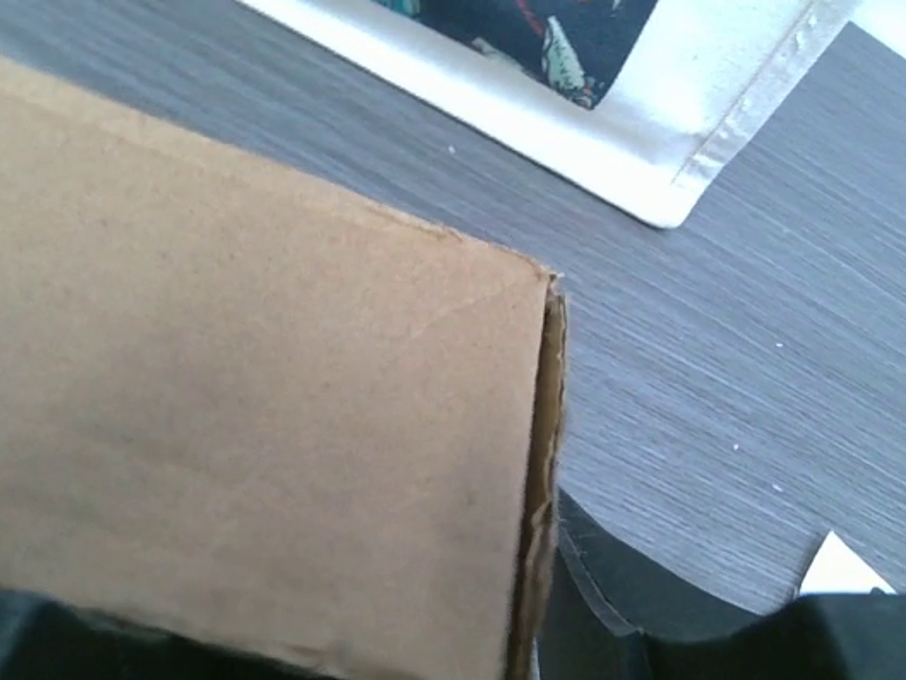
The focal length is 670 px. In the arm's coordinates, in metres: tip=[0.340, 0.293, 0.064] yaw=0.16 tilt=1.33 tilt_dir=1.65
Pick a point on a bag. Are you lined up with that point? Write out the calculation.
Bag: at (631, 95)
Spot straight below the gripper: (396, 541)
Error right in the image ≈ 0.068 m
Error up in the image ≈ 0.155 m
Image right, in the arm's axes = (cos(yaw), sin(yaw)) = (cos(0.16), sin(0.16)) = (0.987, 0.159)
Image up, in the arm's axes = (-sin(yaw), cos(yaw)) = (-0.159, 0.987)
Move = error right × image right + error up × image up = 0.068 × (0.987, 0.159) + 0.155 × (-0.159, 0.987) = (0.042, 0.164) m
New position = tip + move = (0.340, 0.293) + (0.042, 0.164) = (0.382, 0.457) m
Length of the move = √(0.042² + 0.164²) = 0.169 m
Lined up (within 0.02 m)? 0.169 ≥ 0.02, so no
